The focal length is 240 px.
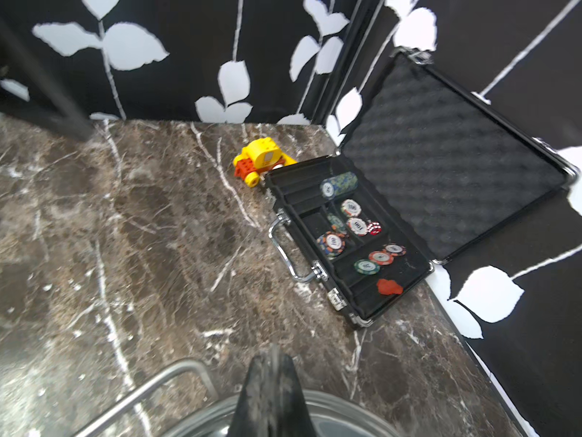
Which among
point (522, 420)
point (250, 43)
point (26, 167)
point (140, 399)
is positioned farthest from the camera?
point (250, 43)

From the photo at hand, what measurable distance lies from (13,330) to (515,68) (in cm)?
69.8

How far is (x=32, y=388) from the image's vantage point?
0.718 ft

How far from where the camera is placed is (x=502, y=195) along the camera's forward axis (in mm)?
379

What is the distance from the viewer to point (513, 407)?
1.344 feet

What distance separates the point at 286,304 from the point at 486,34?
47.5 cm

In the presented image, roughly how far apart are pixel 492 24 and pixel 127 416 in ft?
2.172

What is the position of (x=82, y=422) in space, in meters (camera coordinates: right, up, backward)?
(-0.208, -0.189, -0.219)

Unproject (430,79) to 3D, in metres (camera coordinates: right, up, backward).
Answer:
(0.215, 0.201, -0.410)

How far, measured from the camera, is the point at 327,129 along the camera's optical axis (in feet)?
2.344

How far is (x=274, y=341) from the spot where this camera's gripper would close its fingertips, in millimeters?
257

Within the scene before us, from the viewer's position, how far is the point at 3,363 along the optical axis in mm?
221

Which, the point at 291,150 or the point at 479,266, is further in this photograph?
the point at 291,150

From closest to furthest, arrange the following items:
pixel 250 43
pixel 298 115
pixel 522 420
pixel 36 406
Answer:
pixel 36 406 < pixel 522 420 < pixel 250 43 < pixel 298 115

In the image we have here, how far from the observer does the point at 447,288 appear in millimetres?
485

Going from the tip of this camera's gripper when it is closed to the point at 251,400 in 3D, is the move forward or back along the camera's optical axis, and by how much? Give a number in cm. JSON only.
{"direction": "back", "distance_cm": 2.5}

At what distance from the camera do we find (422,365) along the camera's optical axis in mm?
385

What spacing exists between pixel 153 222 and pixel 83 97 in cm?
31.1

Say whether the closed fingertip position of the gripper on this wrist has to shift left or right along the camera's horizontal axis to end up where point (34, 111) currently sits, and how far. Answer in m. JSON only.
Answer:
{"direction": "left", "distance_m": 0.173}

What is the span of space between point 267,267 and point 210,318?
0.371ft

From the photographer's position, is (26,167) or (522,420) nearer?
(26,167)

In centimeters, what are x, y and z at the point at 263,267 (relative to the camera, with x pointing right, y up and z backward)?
(-4.6, -7.3, -38.5)

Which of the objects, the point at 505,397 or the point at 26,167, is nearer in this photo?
the point at 26,167

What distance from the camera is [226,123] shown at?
22.01 inches

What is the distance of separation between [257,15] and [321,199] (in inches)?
13.97

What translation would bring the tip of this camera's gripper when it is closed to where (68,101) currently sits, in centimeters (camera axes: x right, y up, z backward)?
(-14.4, 12.8, -6.2)

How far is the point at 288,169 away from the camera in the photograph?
0.495m
